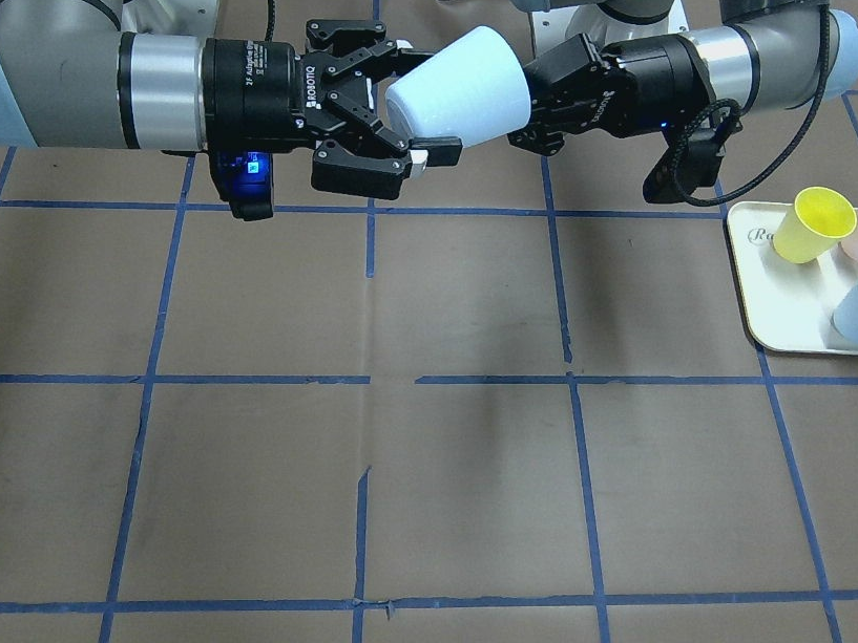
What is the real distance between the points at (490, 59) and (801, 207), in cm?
61.2
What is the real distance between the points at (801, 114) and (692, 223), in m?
0.28
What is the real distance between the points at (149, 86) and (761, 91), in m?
0.45
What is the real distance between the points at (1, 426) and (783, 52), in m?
0.85
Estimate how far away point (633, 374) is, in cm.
86.8
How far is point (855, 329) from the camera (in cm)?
87.8
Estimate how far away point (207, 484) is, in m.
0.79
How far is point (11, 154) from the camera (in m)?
0.99
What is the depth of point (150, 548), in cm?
74.8
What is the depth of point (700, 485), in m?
0.81
